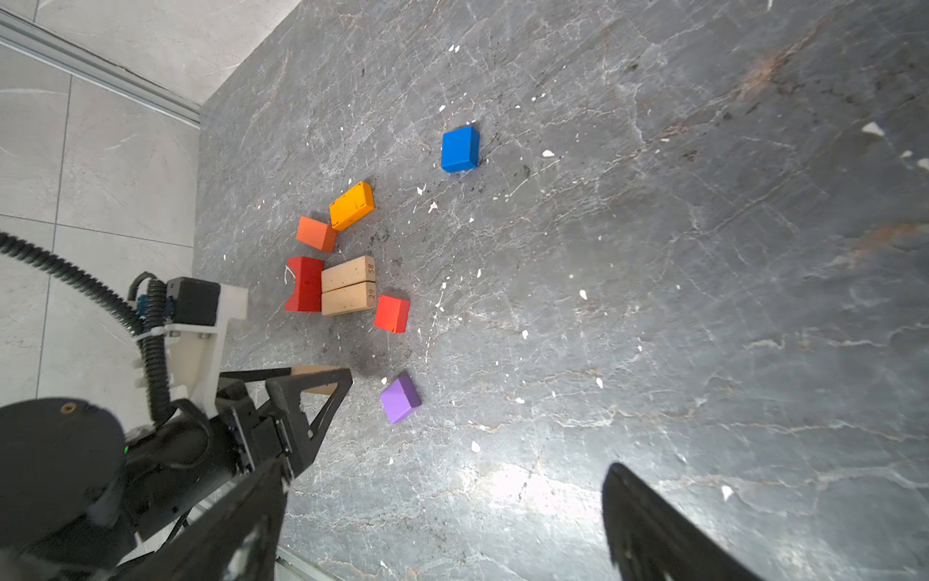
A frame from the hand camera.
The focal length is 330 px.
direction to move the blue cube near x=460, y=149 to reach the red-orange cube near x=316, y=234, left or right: left
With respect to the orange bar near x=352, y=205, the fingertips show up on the right side of the frame.
